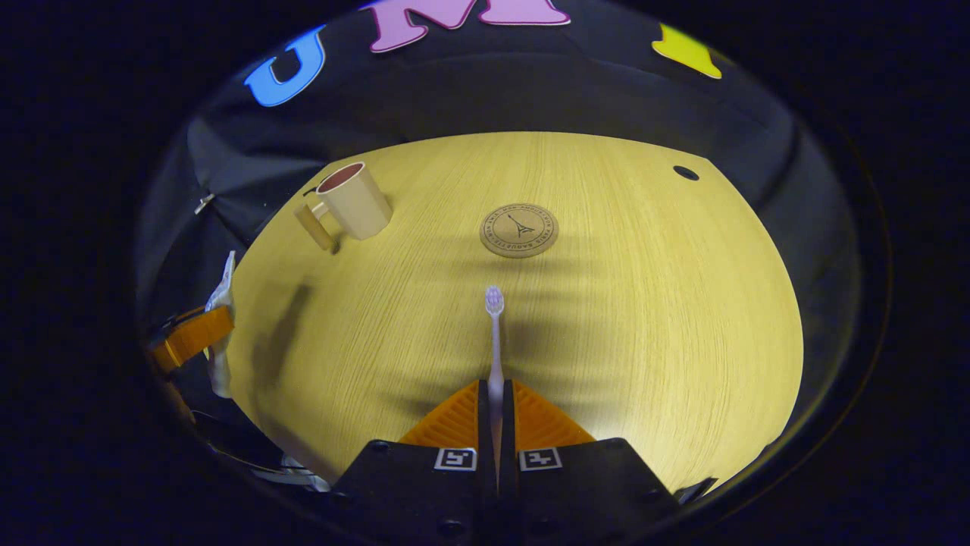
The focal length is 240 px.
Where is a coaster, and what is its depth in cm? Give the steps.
Location: (520, 226)
Edge pixels: (480, 230), (558, 230)
Size in pixels = 558 - 480 = 78 px
Real size: about 8.9 cm
Distance = focal length * real size / size in pixels = 240 * 8.9 / 78 = 27.4 cm
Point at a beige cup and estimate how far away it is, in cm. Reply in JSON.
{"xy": [348, 192], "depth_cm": 23.9}
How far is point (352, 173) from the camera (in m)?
0.270
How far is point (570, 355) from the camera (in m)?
0.184
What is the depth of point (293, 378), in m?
0.197
